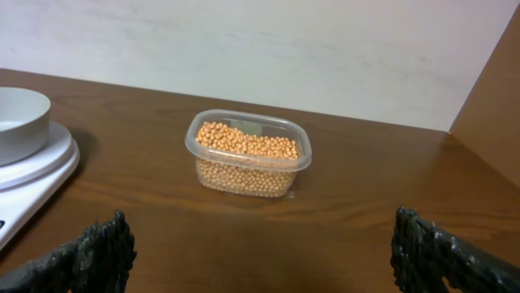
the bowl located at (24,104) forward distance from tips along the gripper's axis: 23.6 centimeters
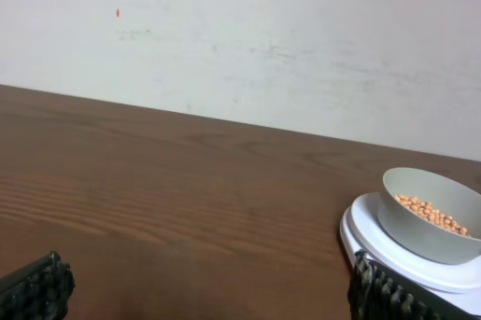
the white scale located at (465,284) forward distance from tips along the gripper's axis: 13.7 centimeters
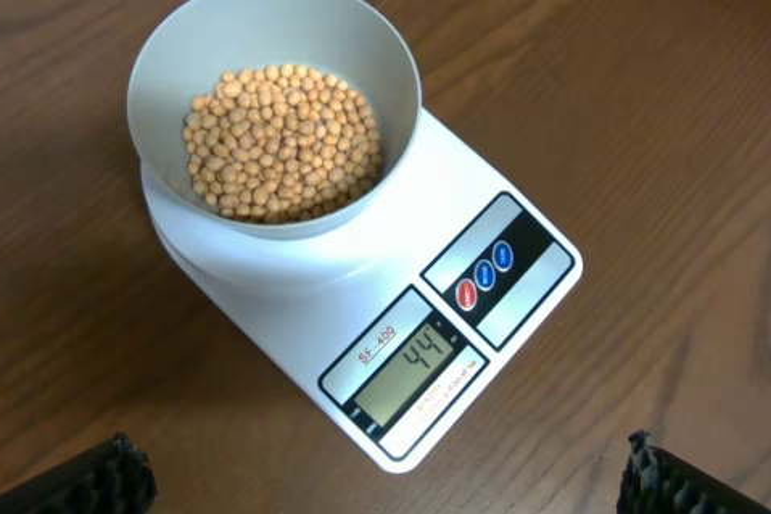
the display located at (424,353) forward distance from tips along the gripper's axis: 14.6 centimeters
